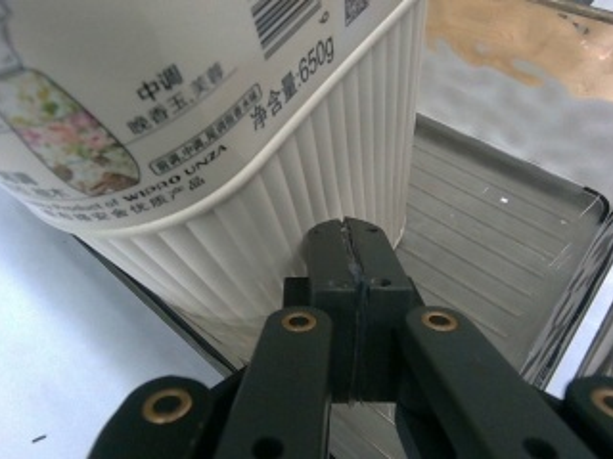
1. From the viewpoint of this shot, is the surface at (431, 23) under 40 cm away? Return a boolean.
true
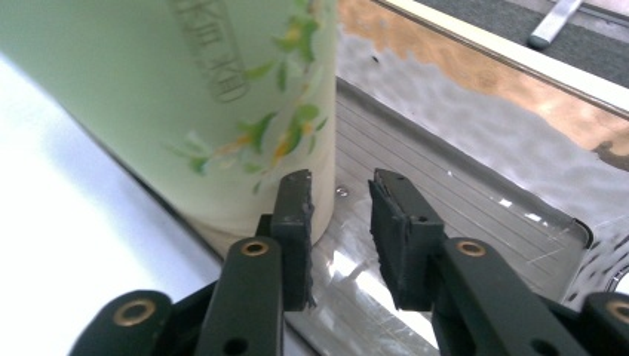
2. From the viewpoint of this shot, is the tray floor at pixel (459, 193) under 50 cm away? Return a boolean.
true
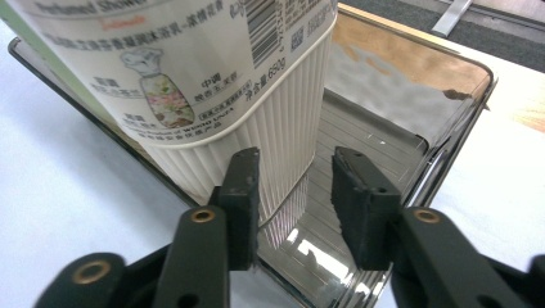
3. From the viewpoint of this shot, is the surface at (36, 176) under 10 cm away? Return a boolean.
false
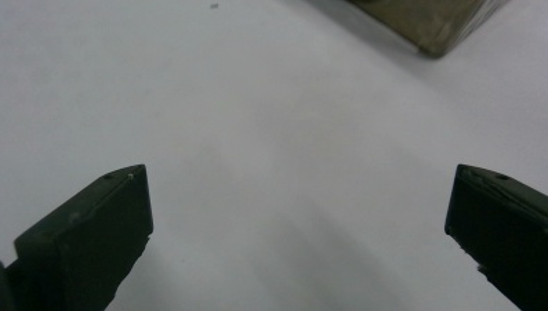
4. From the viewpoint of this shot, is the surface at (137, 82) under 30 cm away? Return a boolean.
true
